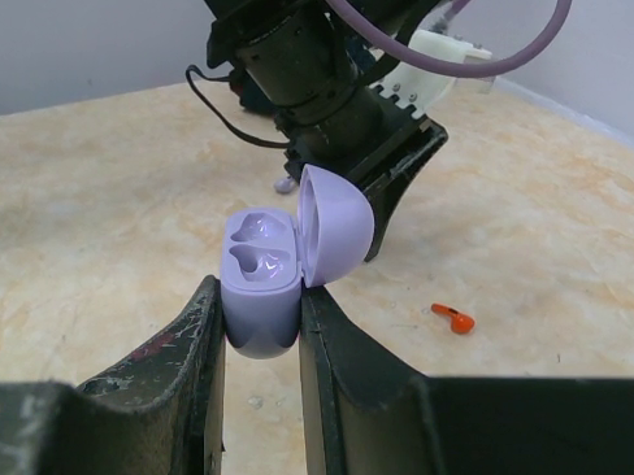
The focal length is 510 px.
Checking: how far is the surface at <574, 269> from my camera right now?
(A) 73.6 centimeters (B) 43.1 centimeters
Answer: (B)
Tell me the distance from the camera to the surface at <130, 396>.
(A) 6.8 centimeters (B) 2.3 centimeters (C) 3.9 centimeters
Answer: (A)
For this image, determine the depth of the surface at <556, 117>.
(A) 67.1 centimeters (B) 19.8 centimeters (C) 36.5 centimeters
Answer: (A)
